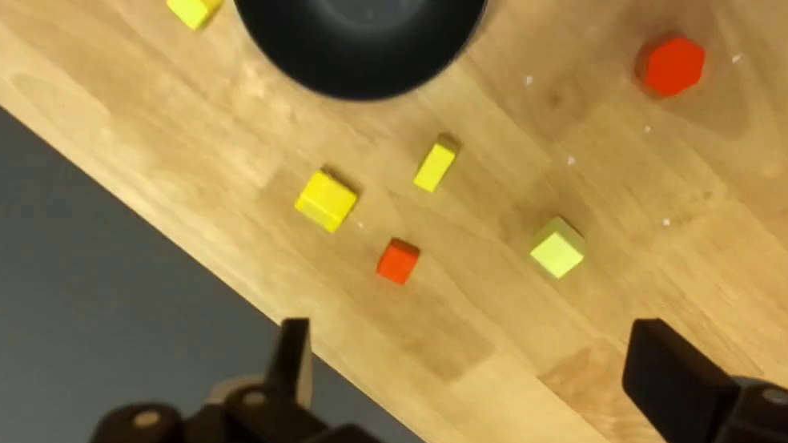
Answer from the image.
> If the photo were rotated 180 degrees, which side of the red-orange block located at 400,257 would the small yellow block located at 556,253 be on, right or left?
Left.
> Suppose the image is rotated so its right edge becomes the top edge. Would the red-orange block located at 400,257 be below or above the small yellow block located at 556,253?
Below.
